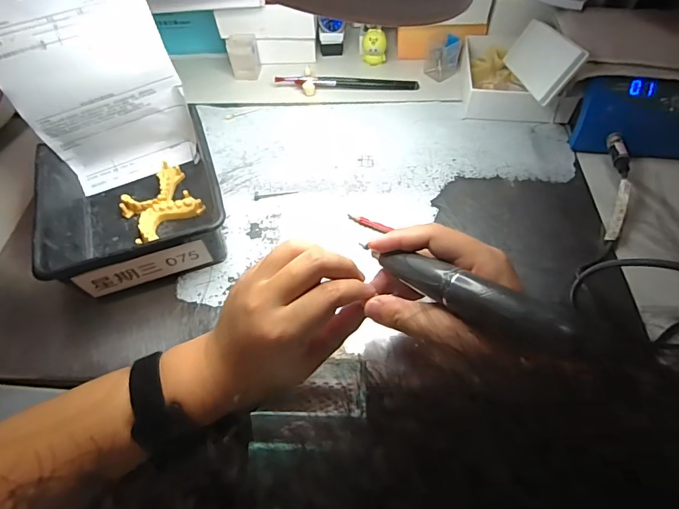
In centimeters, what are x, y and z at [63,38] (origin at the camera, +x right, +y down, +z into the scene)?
(-25.2, -19.7, 37.9)

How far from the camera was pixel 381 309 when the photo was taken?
280 millimetres

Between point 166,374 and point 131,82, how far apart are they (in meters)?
0.294

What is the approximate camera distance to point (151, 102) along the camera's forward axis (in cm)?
43.4

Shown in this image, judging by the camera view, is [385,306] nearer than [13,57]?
Yes

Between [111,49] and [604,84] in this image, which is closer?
[111,49]

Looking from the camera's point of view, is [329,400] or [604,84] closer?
[329,400]

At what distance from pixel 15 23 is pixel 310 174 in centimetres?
29.7

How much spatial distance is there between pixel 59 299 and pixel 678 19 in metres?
0.725

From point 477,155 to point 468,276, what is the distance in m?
0.273

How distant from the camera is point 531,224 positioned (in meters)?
0.428

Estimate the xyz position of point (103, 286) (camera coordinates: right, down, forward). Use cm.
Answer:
(-21.5, 2.9, 37.8)

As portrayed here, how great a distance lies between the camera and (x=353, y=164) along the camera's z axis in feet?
1.583

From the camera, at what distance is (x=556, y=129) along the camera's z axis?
50.6 centimetres

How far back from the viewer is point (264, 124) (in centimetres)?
52.9

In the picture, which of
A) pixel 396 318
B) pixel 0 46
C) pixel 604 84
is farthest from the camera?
pixel 604 84

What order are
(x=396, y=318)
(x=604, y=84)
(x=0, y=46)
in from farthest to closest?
1. (x=604, y=84)
2. (x=0, y=46)
3. (x=396, y=318)

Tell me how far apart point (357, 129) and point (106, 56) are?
0.273 m

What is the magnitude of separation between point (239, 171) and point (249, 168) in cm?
1.3

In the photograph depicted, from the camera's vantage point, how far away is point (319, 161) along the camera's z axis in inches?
19.18

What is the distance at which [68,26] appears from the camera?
0.375 metres

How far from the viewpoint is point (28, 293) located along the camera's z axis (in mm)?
406

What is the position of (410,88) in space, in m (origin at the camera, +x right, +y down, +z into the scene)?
(0.095, -0.222, 0.557)
